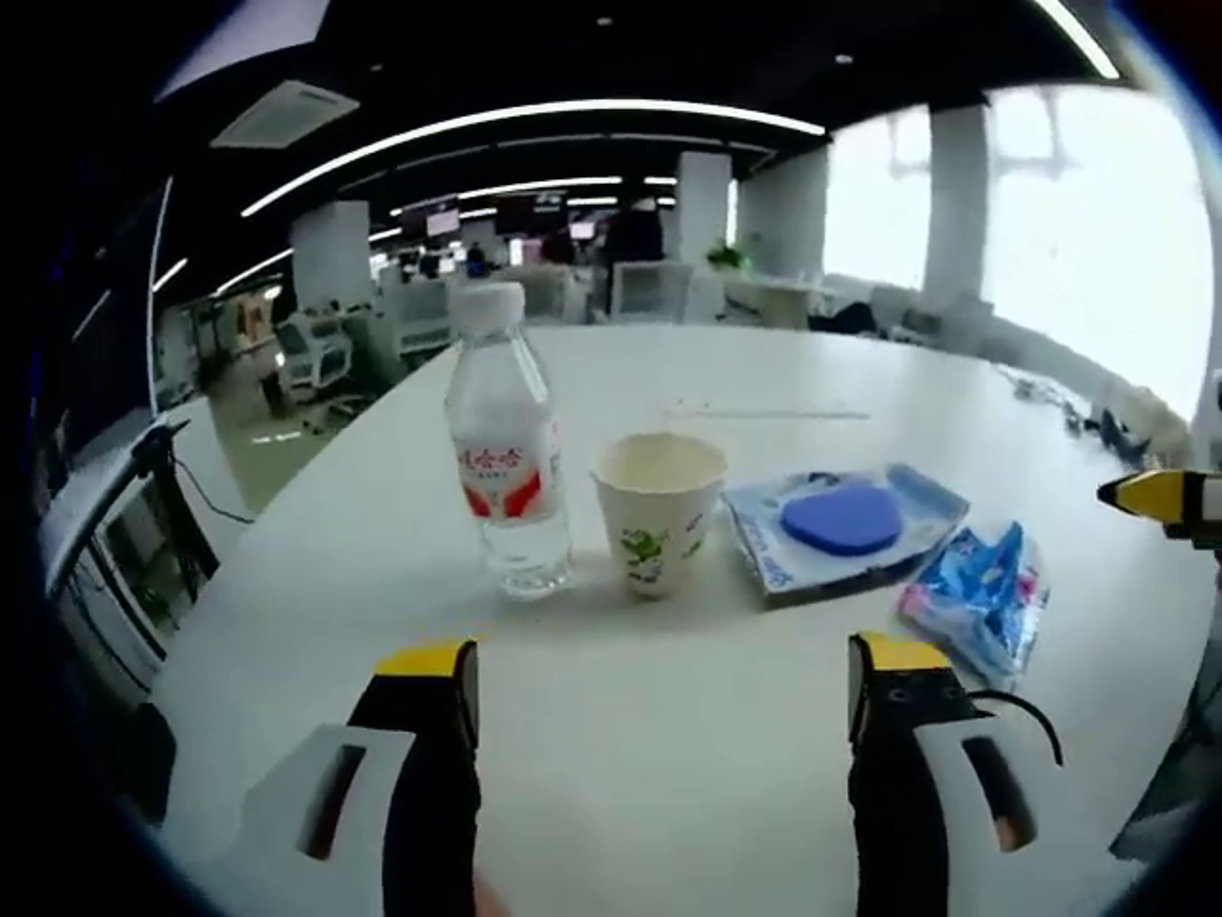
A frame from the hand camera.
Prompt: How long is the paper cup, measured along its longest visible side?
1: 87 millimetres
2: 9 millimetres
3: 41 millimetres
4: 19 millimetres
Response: 1

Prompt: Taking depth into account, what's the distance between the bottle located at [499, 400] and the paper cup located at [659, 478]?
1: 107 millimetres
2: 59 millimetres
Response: 1

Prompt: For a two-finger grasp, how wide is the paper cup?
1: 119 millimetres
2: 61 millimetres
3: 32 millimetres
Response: 2

